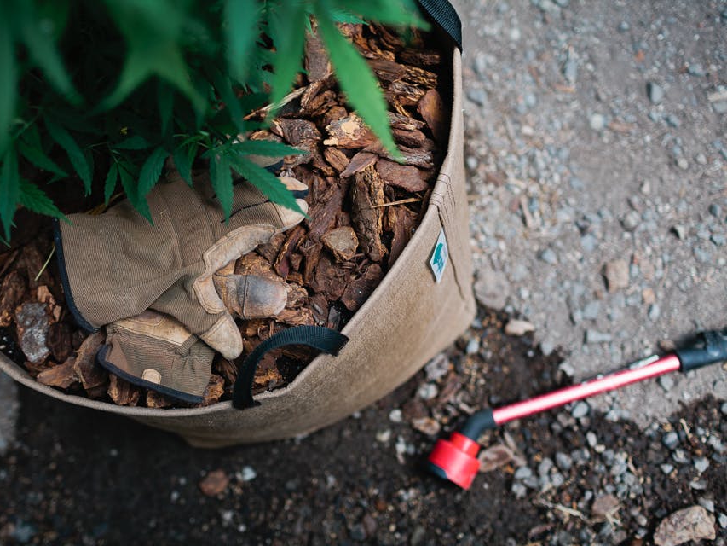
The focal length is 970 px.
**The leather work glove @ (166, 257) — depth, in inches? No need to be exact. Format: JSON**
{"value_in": 35}

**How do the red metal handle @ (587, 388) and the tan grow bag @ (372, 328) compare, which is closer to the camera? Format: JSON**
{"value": "tan grow bag"}

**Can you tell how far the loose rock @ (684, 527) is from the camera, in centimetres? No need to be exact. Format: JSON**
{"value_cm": 106}

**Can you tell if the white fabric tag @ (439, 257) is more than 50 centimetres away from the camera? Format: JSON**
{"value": true}

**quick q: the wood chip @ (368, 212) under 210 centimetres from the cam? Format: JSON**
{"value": true}

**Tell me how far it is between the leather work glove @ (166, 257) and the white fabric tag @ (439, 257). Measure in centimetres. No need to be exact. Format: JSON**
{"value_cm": 26}

